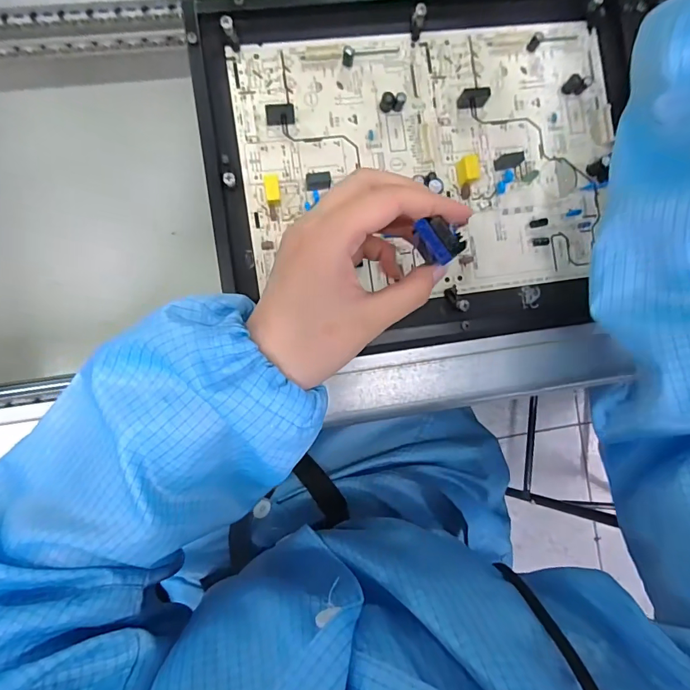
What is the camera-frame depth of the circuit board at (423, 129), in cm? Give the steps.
Edge pixels: (237, 149), (611, 149)
Physical size across the view ≈ 27.8 cm
Apparent size = 611 - 237 = 374 px
Focal length ≈ 420 px
Distance = focal length * physical size / apparent size = 420 * 27.8 / 374 = 31.2 cm
